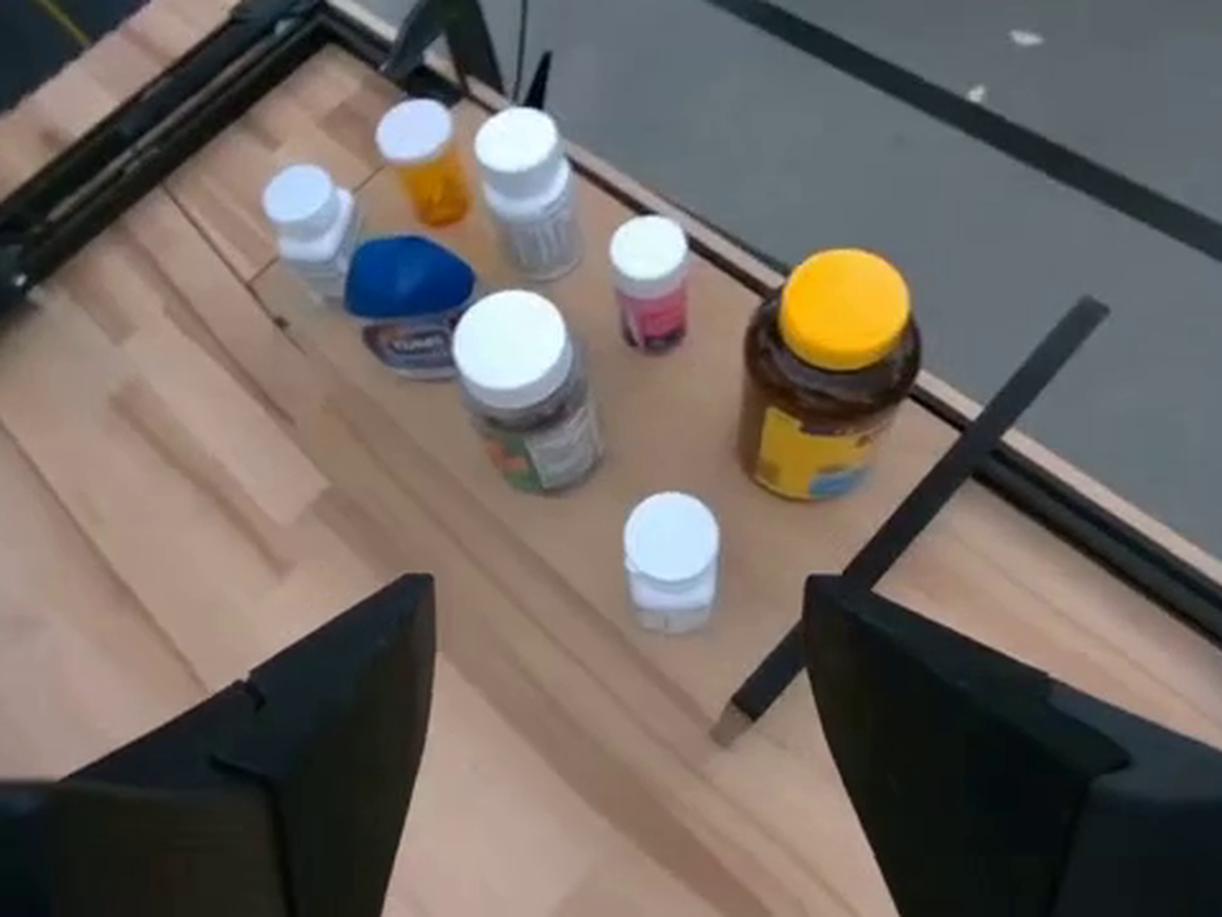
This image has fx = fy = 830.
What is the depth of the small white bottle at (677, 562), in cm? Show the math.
Actual span ≈ 3.7 cm
Edge pixels: (625, 562), (716, 562)
Span in the image = 716 - 625 = 91 px
Depth = focal length * actual span / span in the image = 830 * 3.7 / 91 = 33.7 cm
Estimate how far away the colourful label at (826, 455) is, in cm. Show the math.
Actual span ≈ 4.8 cm
Edge pixels: (760, 452), (869, 457)
Span in the image = sqrt((869 - 760)^2 + (457 - 452)^2) = 109 px
Depth = focal length * actual span / span in the image = 830 * 4.8 / 109 = 36.6 cm
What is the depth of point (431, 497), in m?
0.515
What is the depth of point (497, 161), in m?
0.432
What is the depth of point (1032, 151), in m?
1.507
